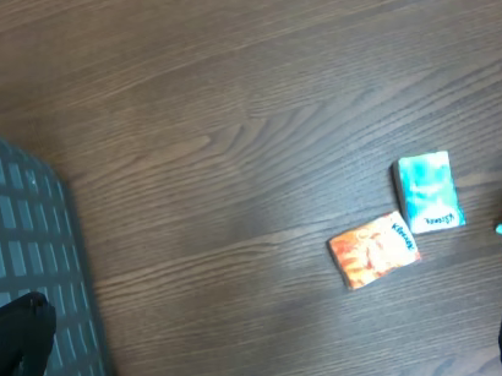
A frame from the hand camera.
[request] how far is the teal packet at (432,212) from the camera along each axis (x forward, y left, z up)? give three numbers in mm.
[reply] (376, -159, -36)
